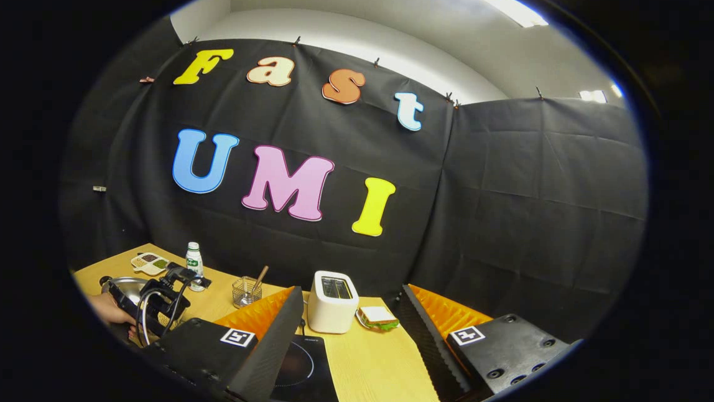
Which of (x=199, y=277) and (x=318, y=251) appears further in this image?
(x=318, y=251)

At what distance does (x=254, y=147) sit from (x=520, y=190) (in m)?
1.34

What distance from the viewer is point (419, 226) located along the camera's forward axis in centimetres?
111.1

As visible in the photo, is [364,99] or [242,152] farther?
[364,99]

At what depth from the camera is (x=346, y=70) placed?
977mm

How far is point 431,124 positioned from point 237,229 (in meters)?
1.31

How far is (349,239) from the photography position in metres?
0.98

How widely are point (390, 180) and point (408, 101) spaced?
24.20 inches

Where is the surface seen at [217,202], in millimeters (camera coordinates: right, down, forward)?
(-648, 10, 773)

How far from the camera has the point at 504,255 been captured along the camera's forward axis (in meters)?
0.74

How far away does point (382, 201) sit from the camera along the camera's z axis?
1034 millimetres

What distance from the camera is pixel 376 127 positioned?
1029mm

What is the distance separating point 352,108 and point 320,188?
531mm

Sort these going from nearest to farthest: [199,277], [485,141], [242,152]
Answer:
[199,277]
[242,152]
[485,141]

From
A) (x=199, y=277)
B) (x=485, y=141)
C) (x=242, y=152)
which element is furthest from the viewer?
(x=485, y=141)

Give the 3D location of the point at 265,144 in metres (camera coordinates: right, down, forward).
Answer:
(-0.433, -0.307, 0.849)

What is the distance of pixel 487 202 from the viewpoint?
0.91m

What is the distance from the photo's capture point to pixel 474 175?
39.76 inches

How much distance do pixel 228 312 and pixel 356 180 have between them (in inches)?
33.83

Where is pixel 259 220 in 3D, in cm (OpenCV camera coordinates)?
(-45.0, 10.4, 84.7)

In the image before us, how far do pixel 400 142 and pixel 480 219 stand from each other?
2.144 feet

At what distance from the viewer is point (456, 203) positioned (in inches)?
41.81

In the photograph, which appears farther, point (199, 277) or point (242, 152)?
point (242, 152)
